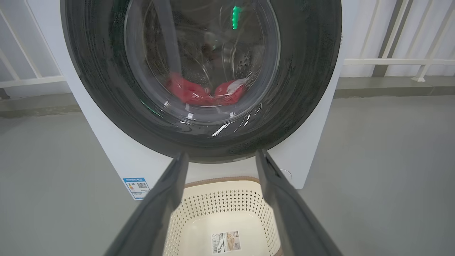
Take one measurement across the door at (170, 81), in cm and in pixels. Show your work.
True size ≈ 53.3 cm
Edge pixels: (78, 81), (336, 81)
Size in pixels = 336 − 78 = 258 px
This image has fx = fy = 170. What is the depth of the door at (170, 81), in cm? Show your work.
Distance from the camera = focal length × true size ÷ size in pixels = 170 × 53.3 ÷ 258 = 35.1 cm
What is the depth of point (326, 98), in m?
0.402
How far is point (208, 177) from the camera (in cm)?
52.3
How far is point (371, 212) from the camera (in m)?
0.511
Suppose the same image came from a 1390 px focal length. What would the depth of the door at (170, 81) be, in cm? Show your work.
Distance from the camera = focal length × true size ÷ size in pixels = 1390 × 53.3 ÷ 258 = 287.2 cm
